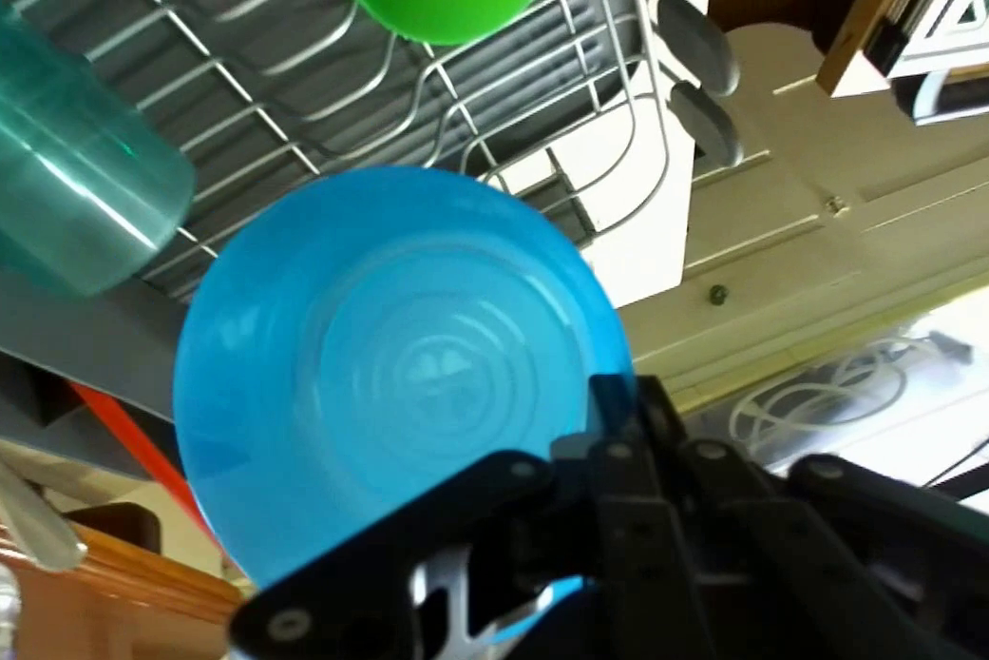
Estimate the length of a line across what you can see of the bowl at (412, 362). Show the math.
Real size ≈ 11.2 cm
Opposite edges: (177, 436), (579, 253)
Apparent size = √((579 − 177)² + (436 − 253)²) = 442 px
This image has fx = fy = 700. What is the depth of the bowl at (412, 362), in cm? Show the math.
Depth = focal length × real size / apparent size = 700 × 11.2 / 442 = 17.7 cm
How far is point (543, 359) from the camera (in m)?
0.187
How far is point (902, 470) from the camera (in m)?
1.097
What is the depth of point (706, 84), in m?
0.329
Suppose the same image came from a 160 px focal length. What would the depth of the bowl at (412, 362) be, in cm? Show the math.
Depth = focal length × real size / apparent size = 160 × 11.2 / 442 = 4.1 cm
